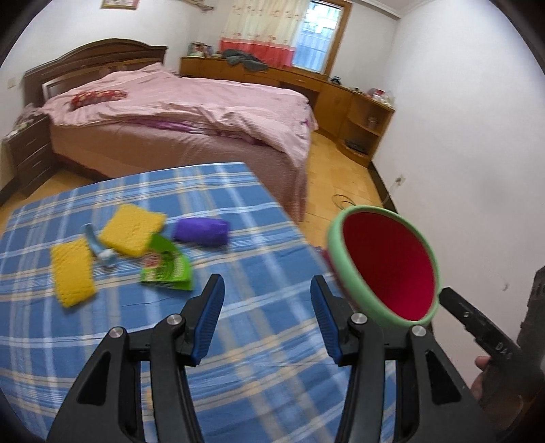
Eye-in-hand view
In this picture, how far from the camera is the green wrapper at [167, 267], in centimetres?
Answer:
roughly 21.4 cm
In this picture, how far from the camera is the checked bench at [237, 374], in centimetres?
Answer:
roughly 15.7 cm
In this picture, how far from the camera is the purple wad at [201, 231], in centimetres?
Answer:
roughly 24.8 cm
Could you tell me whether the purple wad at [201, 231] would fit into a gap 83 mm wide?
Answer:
yes
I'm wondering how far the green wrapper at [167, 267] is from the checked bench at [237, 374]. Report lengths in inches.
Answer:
roughly 5.4 in
